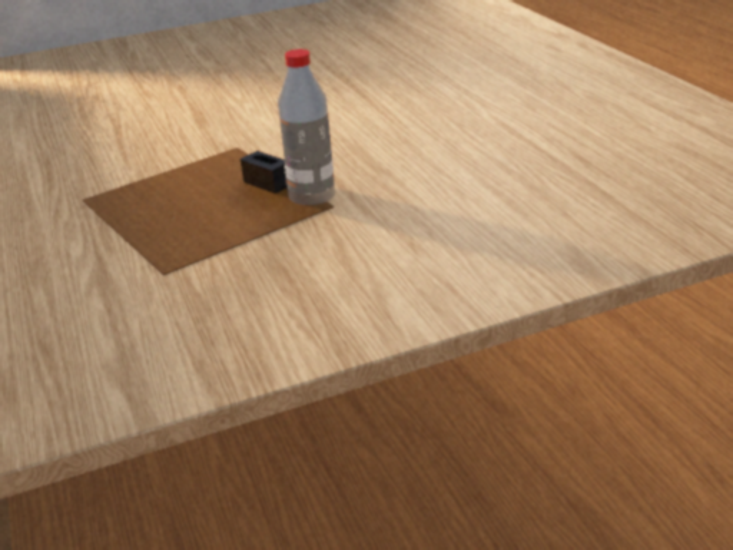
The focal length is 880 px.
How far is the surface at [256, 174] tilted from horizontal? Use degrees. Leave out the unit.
89
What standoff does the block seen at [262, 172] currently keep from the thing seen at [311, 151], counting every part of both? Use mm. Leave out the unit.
9
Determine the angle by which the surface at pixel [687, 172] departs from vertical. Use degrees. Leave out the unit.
90
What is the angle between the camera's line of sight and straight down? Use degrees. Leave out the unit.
58
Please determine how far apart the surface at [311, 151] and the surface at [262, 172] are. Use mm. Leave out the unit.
98
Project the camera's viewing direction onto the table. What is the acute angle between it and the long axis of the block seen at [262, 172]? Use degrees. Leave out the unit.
47
